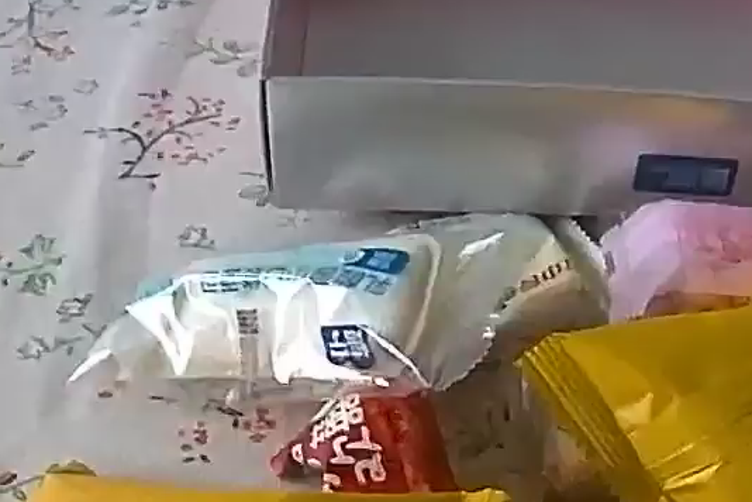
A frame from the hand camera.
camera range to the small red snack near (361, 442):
22.9 centimetres.
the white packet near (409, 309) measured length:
14.5 centimetres.
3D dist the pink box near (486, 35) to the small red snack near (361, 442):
22.3 centimetres.
